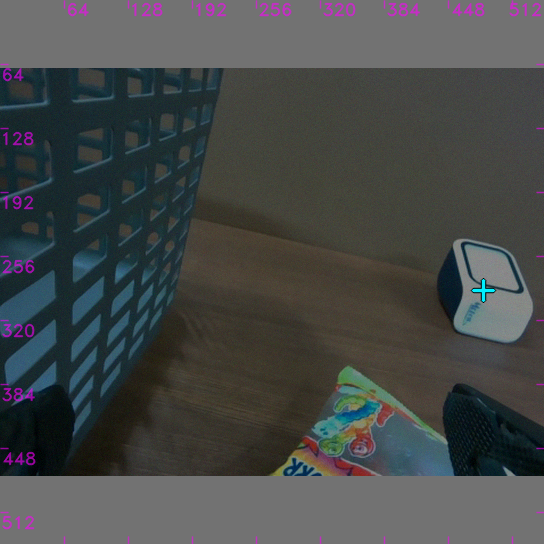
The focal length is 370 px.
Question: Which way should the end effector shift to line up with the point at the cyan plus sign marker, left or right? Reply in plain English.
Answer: Right.

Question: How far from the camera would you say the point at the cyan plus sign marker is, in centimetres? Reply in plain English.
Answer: Maybe 45.1 centimeters.

